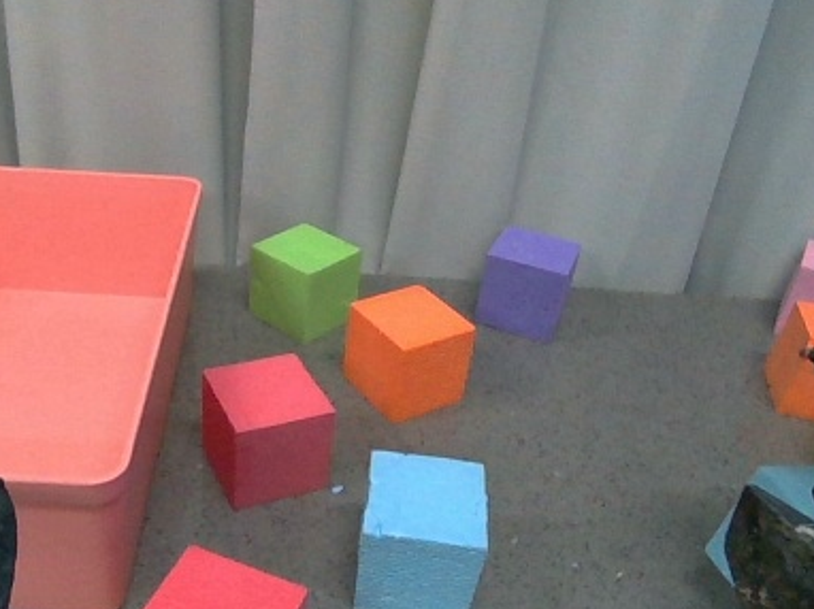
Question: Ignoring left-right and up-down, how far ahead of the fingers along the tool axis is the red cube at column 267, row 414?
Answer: about 31.4 cm

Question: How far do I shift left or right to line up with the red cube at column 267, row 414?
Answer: 1.9 cm left

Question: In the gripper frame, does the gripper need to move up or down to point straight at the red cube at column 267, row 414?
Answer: down

